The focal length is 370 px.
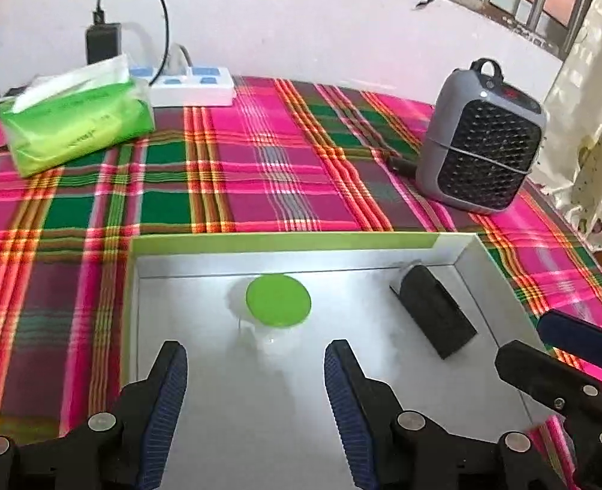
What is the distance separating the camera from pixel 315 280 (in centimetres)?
23.8

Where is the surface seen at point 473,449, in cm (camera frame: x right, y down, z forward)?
(4.2, 4.7, 7.1)

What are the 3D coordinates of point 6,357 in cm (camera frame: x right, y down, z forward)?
(-15.8, 6.1, 14.7)

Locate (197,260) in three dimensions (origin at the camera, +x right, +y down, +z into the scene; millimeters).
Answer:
(-60, 9, 208)

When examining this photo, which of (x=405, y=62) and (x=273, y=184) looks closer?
(x=273, y=184)

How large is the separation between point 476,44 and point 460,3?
0.276 ft

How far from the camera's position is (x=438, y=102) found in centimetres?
30.0

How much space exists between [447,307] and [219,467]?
16.2cm

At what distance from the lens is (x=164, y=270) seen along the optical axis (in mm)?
207

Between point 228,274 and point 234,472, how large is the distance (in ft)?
0.386

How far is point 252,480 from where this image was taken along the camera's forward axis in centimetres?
14.3

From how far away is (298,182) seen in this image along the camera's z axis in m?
0.316

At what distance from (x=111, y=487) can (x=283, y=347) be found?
5.70 inches

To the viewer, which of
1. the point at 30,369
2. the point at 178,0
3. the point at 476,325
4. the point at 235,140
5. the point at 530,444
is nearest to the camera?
the point at 530,444

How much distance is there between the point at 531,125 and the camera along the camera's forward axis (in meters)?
0.280

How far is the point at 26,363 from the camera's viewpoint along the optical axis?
0.491 ft

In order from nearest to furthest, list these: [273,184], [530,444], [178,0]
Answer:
[530,444] < [273,184] < [178,0]

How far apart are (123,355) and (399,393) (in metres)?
0.148

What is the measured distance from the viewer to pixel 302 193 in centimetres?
30.5

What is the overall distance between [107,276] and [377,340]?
170 mm

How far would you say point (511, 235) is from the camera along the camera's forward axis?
0.345 metres

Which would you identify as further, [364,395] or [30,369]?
[30,369]

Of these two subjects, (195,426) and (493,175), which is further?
(493,175)
